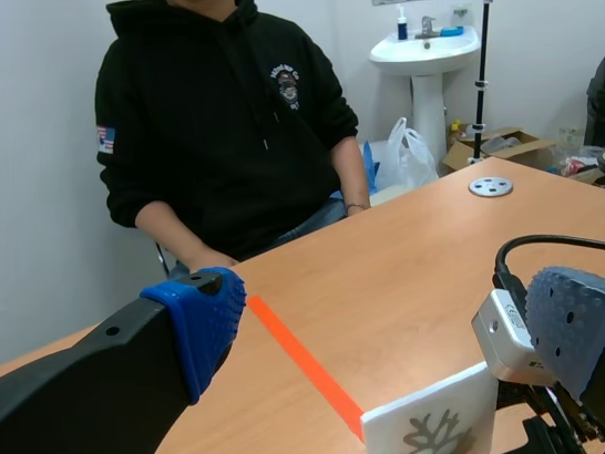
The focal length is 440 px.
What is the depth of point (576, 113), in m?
2.345
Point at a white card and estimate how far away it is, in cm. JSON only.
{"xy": [418, 431], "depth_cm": 26.7}
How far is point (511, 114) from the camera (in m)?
2.427
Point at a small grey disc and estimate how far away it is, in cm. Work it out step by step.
Position in the image: (489, 187)
Endpoints: (470, 186), (512, 186)
Span in pixels = 512 - 470 = 42 px
Actual span ≈ 7.4 cm
Distance from the camera = focal length · actual span / span in pixels = 440 · 7.4 / 42 = 77.5 cm
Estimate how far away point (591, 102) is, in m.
2.145
